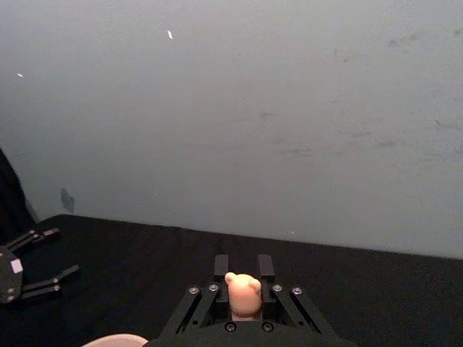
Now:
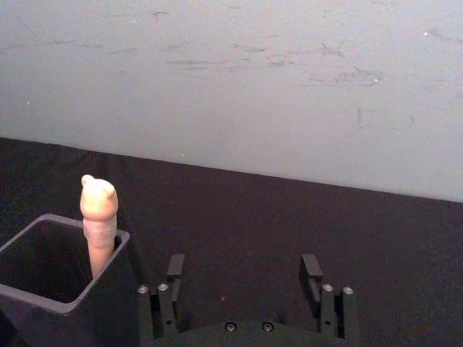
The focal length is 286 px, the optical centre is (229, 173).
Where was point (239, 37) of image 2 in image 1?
[343, 125]
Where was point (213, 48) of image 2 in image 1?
[318, 136]
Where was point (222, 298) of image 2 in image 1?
out of view
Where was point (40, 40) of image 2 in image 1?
[168, 146]
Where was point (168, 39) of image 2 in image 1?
[276, 134]
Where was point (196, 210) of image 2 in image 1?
[318, 292]
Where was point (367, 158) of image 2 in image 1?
out of view
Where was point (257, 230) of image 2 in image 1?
[391, 317]
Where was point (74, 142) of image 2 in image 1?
[191, 224]
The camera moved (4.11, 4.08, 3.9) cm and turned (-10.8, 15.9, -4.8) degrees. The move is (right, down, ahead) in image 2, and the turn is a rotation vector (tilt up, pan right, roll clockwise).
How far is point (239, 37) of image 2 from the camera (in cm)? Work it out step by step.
Match in image 1: (343, 125)
Lens distortion: small
Without the rotation = (343, 125) rotated by (10.8, -15.9, 4.8) degrees = (267, 79)
Parallax in y = 79 - 37 = 42 px
Pixels from centre = 79 - 173 = -94 px
Depth = (focal length × move down - pixels from centre × move ahead) / parallax = (286 × 4.08 - (-94) × 3.9) / 42 = (1166.88 - (-366.6)) / 42 = 1533.48 / 42 = 36.5 cm
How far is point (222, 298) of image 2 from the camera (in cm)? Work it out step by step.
Match in image 1: out of view, so can't triangulate
Estimated depth ≈ 27.6 cm
